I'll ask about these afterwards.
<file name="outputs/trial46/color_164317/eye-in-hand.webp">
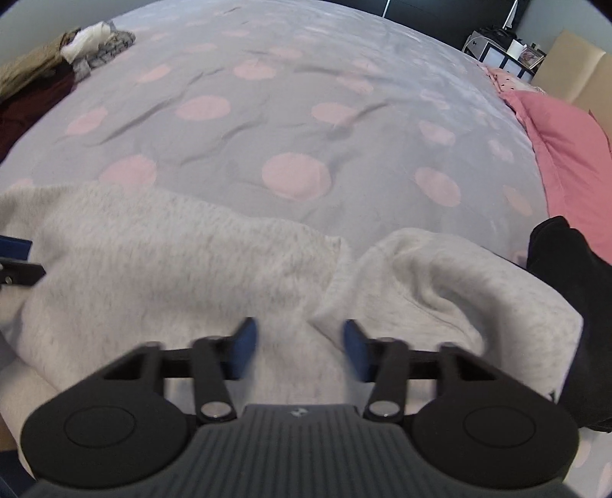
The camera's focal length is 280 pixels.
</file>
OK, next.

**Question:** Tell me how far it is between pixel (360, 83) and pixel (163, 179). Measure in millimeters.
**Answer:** 393

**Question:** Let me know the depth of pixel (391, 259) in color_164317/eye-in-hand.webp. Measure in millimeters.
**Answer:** 167

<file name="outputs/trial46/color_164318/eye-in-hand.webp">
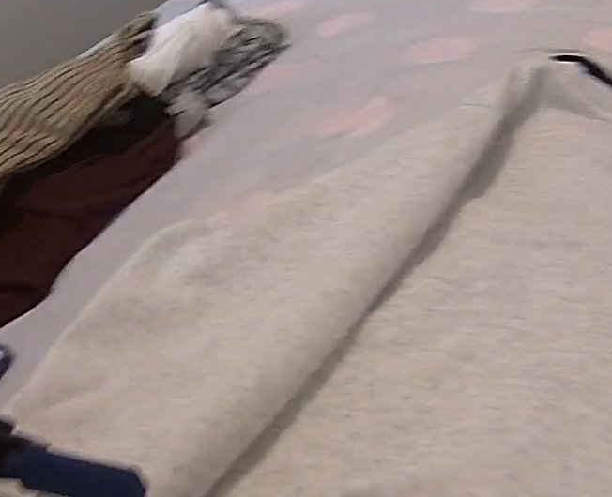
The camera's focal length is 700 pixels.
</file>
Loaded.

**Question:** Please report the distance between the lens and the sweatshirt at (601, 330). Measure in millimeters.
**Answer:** 330

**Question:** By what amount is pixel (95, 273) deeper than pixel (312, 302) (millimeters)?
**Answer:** 151

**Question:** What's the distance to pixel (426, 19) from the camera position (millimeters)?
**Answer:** 771

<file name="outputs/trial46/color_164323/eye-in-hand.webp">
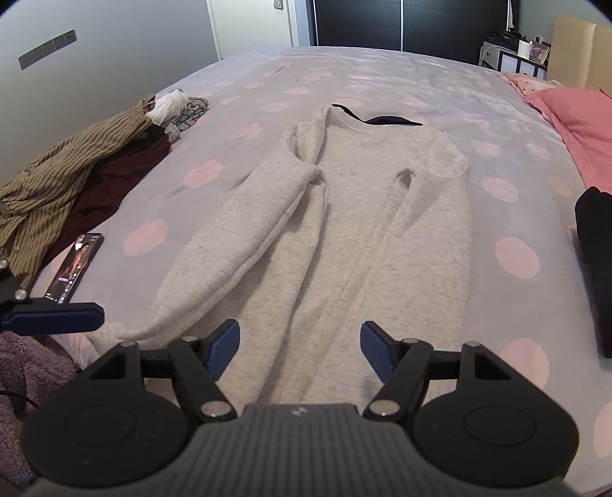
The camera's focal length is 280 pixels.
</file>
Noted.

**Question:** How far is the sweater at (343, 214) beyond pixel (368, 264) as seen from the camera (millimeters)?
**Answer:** 74

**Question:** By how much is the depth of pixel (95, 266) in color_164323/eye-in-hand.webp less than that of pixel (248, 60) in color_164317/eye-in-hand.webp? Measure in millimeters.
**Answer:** 92

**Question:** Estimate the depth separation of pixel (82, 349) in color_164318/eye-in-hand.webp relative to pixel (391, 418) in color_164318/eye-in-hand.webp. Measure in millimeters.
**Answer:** 88

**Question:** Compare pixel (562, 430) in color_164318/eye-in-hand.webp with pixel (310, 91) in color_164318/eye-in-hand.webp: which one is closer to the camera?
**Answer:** pixel (562, 430) in color_164318/eye-in-hand.webp

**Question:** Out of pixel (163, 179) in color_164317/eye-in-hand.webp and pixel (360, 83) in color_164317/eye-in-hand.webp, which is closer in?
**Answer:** pixel (163, 179) in color_164317/eye-in-hand.webp

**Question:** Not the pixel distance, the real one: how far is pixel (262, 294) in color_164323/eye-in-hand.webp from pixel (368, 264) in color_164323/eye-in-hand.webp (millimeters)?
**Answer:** 108

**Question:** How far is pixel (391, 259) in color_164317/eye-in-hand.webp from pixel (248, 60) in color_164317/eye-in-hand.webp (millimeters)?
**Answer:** 475

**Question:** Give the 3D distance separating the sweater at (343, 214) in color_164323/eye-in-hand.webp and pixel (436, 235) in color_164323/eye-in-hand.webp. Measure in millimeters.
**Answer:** 122

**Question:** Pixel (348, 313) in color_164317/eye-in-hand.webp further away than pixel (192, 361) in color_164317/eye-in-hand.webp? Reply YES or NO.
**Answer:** YES

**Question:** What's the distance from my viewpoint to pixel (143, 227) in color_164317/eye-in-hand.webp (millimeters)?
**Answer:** 143

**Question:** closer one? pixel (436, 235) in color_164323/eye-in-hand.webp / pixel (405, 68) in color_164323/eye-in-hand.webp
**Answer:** pixel (436, 235) in color_164323/eye-in-hand.webp

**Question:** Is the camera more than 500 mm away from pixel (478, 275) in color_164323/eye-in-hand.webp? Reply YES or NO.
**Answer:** NO

